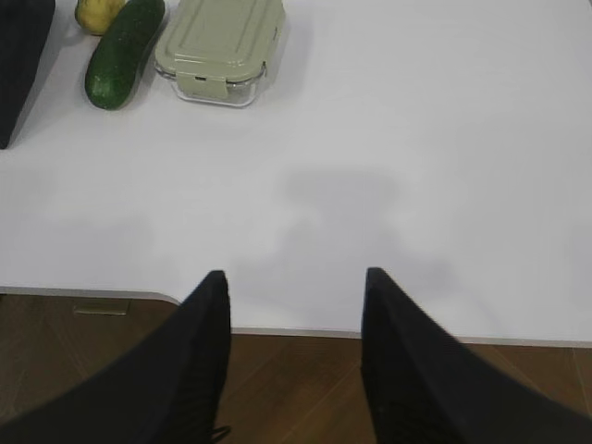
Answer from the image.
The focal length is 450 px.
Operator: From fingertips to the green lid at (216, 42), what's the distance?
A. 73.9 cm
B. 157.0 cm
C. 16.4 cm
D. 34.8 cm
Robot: D.
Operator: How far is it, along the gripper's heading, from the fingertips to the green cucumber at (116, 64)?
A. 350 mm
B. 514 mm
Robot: A.
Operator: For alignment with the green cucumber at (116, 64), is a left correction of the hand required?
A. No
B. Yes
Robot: B.
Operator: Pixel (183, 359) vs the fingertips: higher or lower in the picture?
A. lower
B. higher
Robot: A.
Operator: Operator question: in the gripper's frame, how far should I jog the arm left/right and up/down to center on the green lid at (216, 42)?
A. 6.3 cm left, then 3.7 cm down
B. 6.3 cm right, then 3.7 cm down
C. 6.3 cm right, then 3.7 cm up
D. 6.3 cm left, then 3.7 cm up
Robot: D.
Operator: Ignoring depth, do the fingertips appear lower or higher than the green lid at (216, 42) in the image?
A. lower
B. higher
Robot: A.
